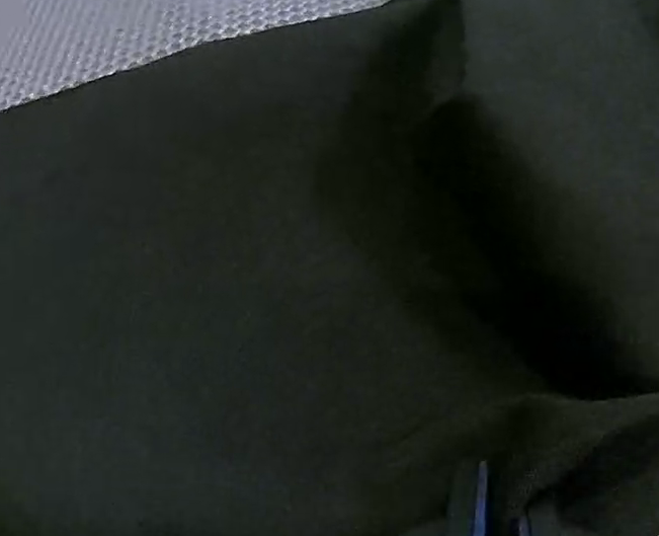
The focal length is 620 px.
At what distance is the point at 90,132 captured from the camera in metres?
0.18

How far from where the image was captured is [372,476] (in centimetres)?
12.8

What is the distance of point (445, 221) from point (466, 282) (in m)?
0.02

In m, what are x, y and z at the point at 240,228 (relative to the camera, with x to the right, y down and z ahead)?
(-0.024, -0.010, 0.164)

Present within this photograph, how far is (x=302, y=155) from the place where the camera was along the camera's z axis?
17.9 cm

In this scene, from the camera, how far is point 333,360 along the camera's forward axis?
144 millimetres

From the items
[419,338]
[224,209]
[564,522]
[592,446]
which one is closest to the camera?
[564,522]

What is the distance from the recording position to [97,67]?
208 millimetres

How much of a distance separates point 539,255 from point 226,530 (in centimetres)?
9.4

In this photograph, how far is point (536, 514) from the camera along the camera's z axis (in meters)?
0.09

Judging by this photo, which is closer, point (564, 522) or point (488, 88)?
point (564, 522)

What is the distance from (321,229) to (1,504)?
0.11 metres

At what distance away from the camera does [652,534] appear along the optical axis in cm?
12.2

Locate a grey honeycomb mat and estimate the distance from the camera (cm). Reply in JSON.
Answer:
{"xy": [89, 12], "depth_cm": 22.8}

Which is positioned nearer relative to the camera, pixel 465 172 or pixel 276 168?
pixel 465 172

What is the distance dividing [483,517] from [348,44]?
165mm

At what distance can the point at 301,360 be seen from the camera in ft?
0.47

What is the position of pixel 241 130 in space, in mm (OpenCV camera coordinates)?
(-28, -41, 183)
